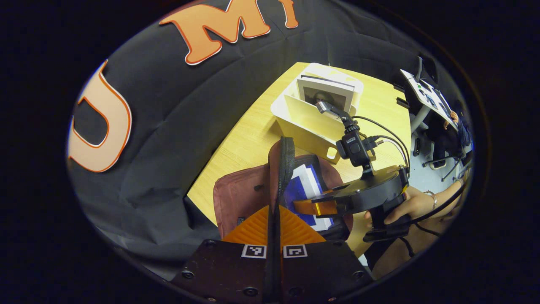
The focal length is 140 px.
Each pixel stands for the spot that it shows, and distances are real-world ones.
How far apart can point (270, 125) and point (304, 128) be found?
0.853 feet

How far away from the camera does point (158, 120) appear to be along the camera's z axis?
0.280 metres

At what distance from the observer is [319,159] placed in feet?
1.255

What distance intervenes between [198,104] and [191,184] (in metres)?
0.430

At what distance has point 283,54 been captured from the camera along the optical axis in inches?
20.52

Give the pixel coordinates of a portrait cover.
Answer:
[324, 95]

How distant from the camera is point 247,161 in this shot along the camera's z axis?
1.762ft

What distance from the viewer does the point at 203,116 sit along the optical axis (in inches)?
16.66

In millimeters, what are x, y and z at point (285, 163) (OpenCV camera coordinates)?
(19, 11, 155)

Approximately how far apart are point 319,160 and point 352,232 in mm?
301

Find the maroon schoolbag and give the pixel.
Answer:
(241, 198)

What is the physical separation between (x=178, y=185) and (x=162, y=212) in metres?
0.159

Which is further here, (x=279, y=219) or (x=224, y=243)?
(x=279, y=219)

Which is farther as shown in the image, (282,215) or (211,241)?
(282,215)

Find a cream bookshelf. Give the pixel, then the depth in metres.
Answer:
[308,122], 0.459 metres

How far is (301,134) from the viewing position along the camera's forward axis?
392 millimetres

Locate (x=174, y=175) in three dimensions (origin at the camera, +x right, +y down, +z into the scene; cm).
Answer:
(-37.1, 9.1, 42.9)

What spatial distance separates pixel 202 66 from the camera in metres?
0.279

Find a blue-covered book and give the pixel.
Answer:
(306,186)

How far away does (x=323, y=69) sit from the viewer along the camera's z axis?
16.73 inches

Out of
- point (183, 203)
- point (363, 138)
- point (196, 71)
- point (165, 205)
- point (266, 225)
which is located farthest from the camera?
point (183, 203)

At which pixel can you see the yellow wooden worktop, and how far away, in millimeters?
(249, 139), 580 millimeters
